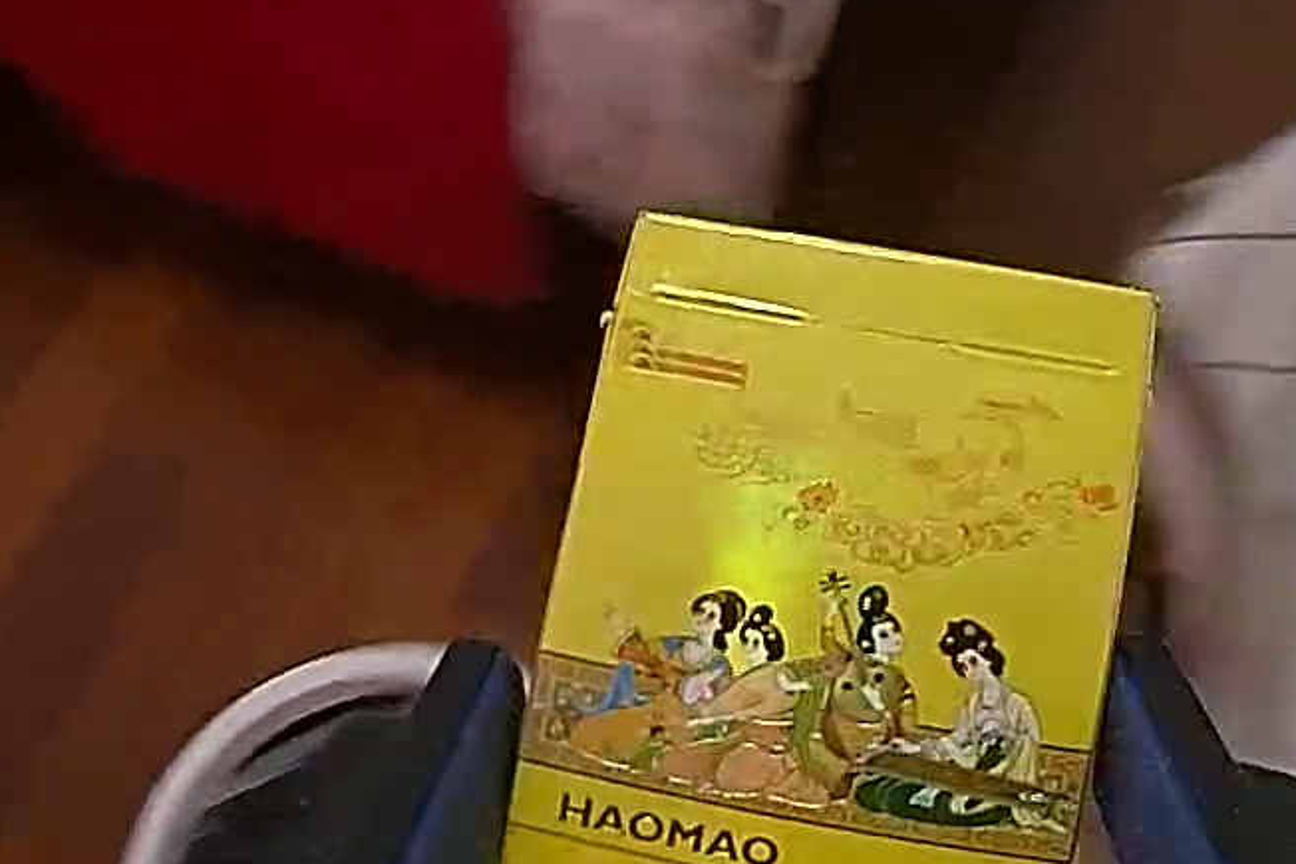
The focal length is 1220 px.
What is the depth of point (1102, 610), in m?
0.12
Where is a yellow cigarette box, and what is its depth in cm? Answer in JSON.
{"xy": [815, 743], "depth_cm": 11.6}
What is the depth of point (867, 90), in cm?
106.2
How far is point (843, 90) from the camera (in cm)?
106.3
